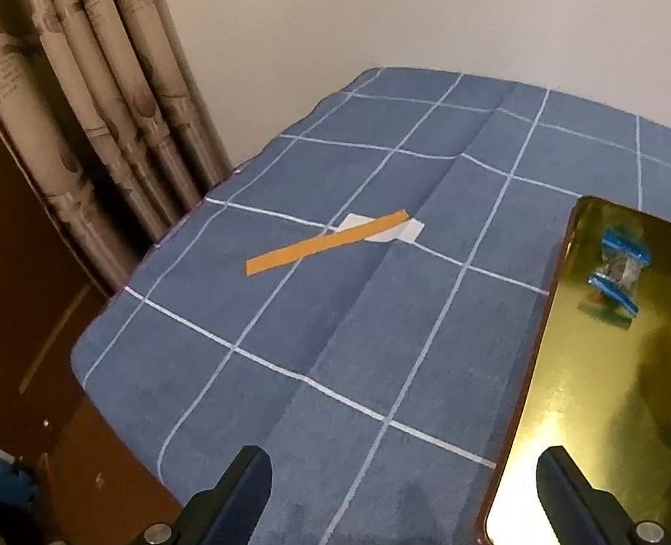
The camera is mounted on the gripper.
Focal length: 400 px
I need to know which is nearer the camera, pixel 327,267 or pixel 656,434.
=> pixel 656,434
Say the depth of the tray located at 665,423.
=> approx. 17.2 cm
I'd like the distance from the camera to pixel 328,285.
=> approx. 31.2 cm
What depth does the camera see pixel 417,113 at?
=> approx. 48.1 cm
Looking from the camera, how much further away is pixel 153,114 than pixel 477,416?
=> approx. 65.2 cm
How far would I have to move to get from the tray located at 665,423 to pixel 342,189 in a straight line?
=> approx. 34.5 cm
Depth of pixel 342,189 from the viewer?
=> approx. 39.5 cm
